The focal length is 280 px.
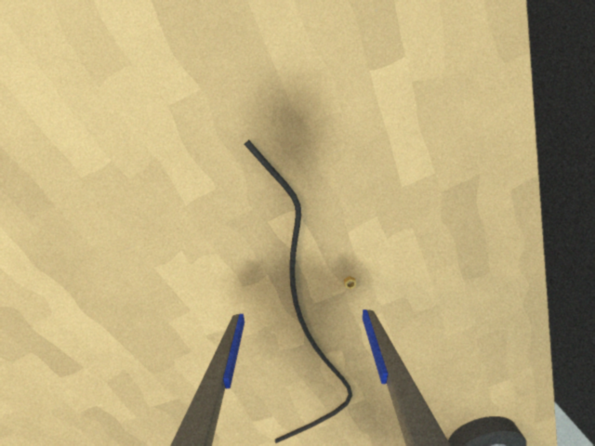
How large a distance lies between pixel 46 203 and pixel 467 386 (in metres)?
0.443

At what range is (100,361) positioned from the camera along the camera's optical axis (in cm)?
27.0

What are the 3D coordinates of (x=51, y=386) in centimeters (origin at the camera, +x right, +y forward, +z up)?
(-25.0, 28.1, -16.7)

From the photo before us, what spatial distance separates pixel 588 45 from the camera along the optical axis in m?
0.377

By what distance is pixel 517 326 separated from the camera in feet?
0.924

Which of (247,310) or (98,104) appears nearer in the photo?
(98,104)

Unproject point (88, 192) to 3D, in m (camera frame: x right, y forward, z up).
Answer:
(-0.151, 0.200, 0.022)

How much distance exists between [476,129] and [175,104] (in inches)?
8.15

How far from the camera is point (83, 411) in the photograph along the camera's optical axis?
29.9 centimetres

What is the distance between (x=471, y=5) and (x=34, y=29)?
255 millimetres

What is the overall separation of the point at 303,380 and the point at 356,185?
0.221 metres

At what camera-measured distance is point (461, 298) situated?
26.2 centimetres

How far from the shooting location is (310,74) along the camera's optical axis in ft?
0.577

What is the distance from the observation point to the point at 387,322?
0.884ft

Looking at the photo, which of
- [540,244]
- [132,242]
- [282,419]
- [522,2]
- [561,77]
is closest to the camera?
[522,2]

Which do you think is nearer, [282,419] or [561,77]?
[282,419]

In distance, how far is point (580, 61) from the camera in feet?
1.299
